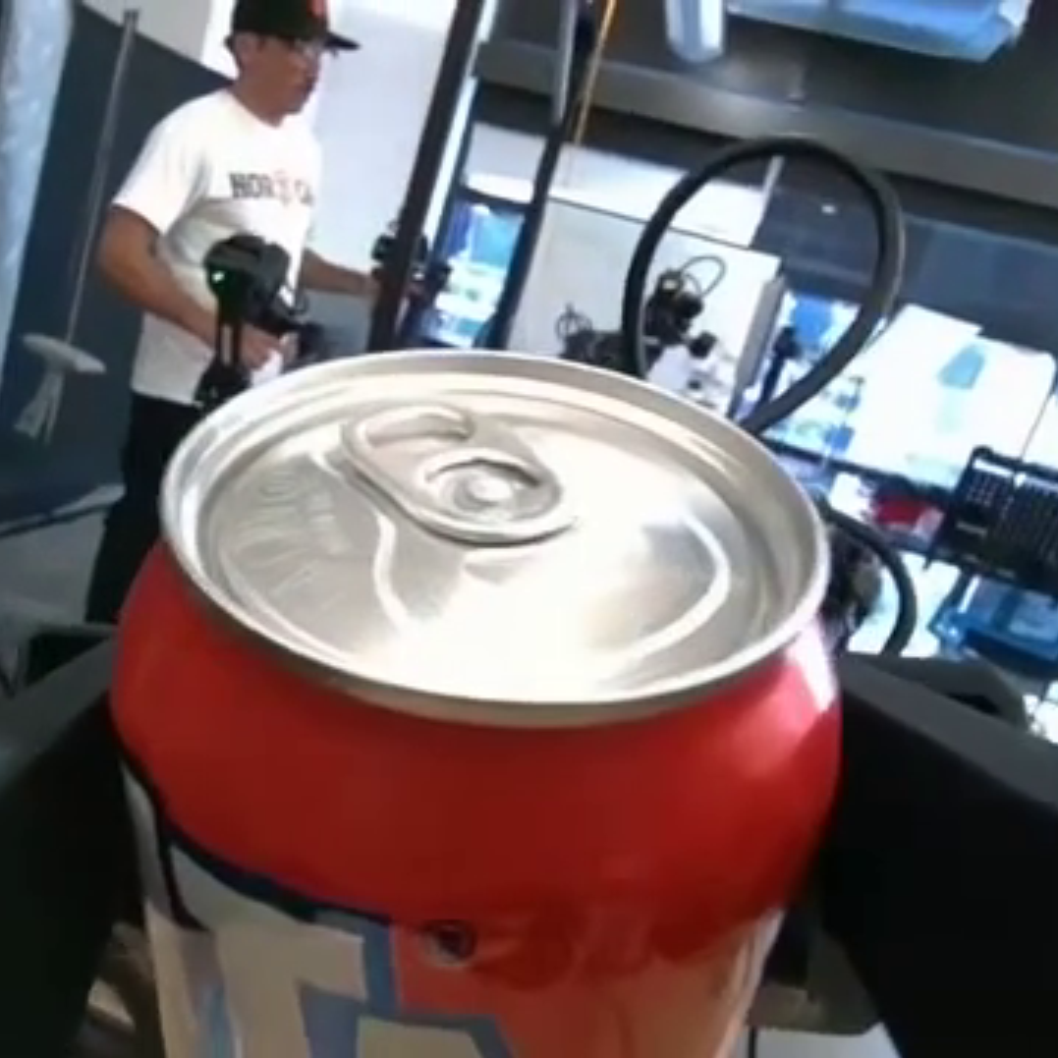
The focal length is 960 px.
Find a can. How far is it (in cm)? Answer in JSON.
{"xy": [475, 717], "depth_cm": 6.7}
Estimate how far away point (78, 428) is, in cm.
297.8
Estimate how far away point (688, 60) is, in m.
3.764
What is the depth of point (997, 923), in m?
0.070
